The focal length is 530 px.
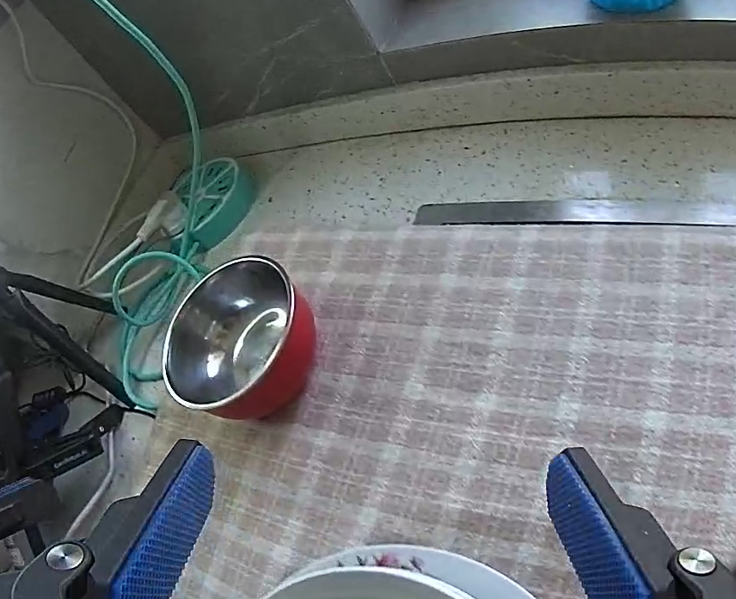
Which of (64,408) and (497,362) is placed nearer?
(497,362)

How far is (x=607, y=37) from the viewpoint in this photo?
0.347m

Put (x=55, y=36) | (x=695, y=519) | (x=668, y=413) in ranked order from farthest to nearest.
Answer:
(x=55, y=36) > (x=668, y=413) > (x=695, y=519)

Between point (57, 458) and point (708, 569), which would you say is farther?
point (57, 458)

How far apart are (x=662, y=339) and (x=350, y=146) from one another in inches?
14.57

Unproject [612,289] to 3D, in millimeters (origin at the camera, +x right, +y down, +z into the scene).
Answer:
(145, -6, 291)

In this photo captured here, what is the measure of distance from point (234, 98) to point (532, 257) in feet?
1.277

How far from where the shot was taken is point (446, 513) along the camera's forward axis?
0.267 meters

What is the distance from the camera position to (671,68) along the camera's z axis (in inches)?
13.16

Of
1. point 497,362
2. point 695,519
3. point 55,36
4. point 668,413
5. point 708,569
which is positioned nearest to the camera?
point 708,569

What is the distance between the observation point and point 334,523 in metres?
0.293

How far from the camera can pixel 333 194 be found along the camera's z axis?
501 mm

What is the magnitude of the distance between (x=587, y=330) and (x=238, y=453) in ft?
0.795

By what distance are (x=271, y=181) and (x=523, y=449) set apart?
407 millimetres

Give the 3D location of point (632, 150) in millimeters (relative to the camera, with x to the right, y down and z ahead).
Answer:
(209, -119, 372)

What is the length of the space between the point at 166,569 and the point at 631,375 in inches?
9.87

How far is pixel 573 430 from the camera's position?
0.260 meters

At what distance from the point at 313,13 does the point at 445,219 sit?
0.219 m

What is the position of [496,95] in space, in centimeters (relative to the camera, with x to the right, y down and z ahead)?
(11.0, -17.6, 42.6)

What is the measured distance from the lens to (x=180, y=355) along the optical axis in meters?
0.359

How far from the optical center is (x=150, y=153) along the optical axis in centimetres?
64.4

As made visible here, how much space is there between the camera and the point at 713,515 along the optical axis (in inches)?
7.93

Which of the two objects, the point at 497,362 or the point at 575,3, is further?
the point at 575,3
